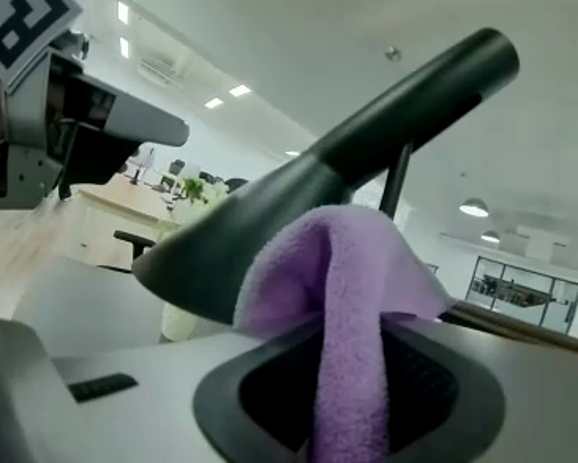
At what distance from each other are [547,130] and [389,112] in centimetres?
406.7

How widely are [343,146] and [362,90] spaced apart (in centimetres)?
351.2

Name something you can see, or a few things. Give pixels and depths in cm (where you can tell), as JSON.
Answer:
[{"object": "lamp", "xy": [337, 165], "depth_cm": 14.4}, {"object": "purple cloth", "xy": [340, 331]}]

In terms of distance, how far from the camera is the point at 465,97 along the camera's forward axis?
0.348ft

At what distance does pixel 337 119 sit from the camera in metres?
3.003

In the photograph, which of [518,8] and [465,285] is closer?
[518,8]

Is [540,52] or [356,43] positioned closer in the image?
[540,52]

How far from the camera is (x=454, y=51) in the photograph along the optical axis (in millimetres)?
101

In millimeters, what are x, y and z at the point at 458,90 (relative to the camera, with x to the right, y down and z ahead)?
(100, -85, 105)

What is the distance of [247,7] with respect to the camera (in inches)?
73.88

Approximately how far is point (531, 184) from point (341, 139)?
5.469 m

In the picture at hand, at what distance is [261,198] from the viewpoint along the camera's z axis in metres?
0.143

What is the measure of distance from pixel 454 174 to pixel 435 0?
12.590 feet

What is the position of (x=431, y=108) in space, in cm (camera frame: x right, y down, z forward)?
(8.4, -7.4, 11.4)

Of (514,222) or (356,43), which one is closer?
(356,43)

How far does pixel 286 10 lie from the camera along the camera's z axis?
202.0 centimetres

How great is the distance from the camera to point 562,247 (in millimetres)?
3575

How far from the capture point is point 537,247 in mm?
3780
